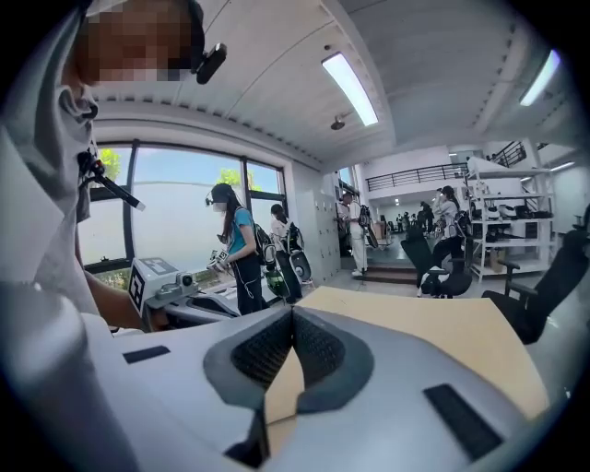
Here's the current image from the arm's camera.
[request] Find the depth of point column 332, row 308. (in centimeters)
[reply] 63.8
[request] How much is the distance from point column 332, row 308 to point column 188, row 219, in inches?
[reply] 78.0
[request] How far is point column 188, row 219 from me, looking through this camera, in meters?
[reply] 1.613
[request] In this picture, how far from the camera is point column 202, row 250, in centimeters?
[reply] 176.0
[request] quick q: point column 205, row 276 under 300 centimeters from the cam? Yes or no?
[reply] yes
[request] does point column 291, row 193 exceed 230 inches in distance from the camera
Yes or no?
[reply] no
